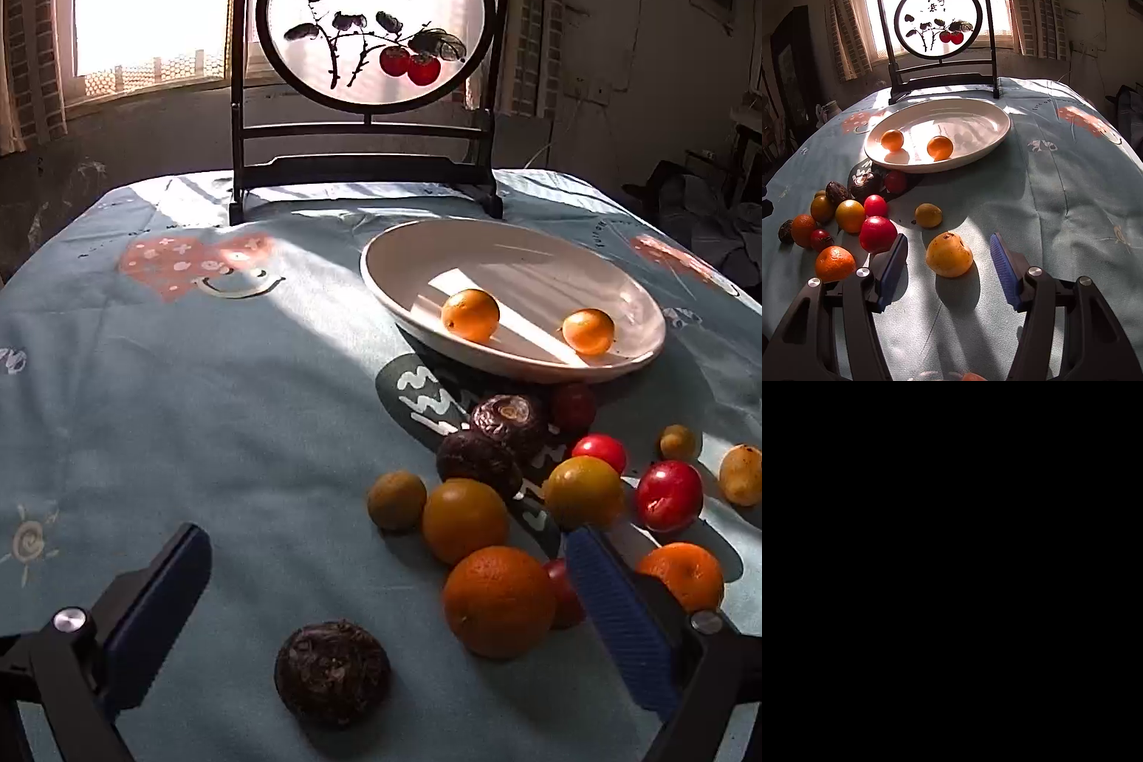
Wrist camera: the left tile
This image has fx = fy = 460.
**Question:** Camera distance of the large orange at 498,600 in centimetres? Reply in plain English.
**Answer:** It's 14.1 cm away.

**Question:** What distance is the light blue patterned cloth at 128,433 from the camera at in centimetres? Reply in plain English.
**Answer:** The camera is 23.5 cm from the light blue patterned cloth at 128,433.

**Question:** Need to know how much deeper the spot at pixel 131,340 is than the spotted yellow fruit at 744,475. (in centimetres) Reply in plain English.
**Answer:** Something like 9.7 cm.

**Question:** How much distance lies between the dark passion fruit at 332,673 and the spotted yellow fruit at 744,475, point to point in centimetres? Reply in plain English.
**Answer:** Estimated: 25.0 cm.

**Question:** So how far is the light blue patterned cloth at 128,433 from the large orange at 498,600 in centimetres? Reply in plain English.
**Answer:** 21.6 cm or so.

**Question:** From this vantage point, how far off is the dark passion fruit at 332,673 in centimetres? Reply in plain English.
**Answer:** I'd estimate 13.2 cm.

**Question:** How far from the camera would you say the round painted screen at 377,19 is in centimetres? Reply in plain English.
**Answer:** Roughly 44.4 cm.

